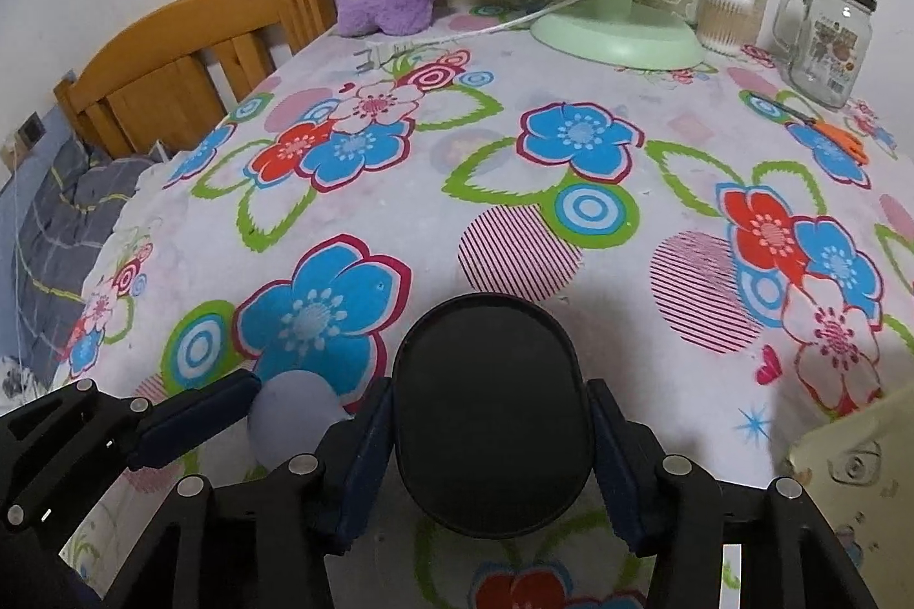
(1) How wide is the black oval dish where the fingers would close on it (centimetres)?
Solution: 5.4 cm
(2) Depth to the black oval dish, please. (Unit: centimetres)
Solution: 10.3 cm
